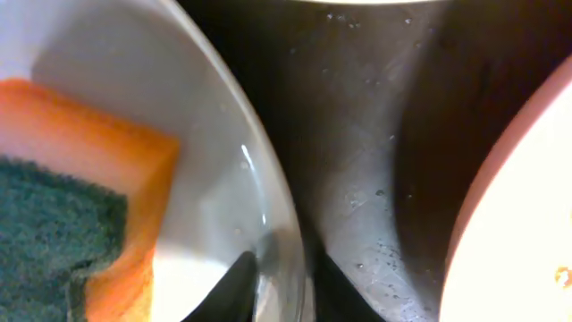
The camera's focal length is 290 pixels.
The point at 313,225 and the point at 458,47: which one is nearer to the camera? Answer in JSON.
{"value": "point at 458,47"}
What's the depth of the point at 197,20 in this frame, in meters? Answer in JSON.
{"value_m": 0.08}
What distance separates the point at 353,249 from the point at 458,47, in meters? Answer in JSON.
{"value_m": 0.06}
